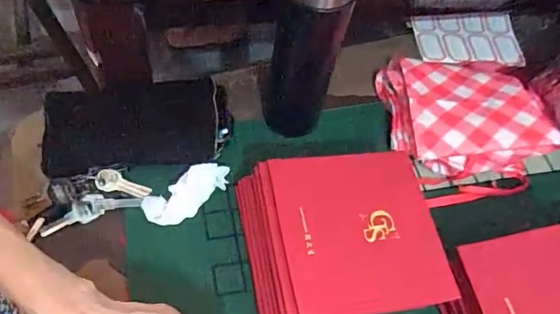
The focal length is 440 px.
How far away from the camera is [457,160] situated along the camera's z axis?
498 millimetres

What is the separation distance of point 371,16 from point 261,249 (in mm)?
284

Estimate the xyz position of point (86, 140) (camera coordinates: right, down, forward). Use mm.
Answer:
(-258, -22, 564)

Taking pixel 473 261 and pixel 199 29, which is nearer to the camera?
pixel 473 261

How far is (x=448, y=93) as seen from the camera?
1.753 feet

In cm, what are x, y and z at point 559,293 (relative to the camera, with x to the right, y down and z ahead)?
(22.1, 11.0, 38.7)

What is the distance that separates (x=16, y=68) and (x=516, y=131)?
0.910m

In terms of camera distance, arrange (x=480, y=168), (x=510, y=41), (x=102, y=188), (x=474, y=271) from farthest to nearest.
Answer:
(x=510, y=41), (x=480, y=168), (x=102, y=188), (x=474, y=271)

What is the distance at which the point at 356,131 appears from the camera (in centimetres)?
52.7

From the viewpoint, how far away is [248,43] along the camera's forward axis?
0.470m

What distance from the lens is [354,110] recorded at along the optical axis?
540 millimetres

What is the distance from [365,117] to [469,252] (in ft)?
0.642

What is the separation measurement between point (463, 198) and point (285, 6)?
282mm

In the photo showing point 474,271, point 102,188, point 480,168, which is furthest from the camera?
point 480,168

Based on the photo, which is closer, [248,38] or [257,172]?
[257,172]

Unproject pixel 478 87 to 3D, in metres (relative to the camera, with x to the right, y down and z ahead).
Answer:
(0.221, -0.078, 0.536)

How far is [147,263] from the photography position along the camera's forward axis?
1.410ft

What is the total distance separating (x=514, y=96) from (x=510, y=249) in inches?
7.85

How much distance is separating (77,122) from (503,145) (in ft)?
1.618

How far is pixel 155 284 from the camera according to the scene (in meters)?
0.424

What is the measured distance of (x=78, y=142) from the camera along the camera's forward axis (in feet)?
1.848

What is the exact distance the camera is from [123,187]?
0.446 m

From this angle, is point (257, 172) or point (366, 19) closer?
point (257, 172)
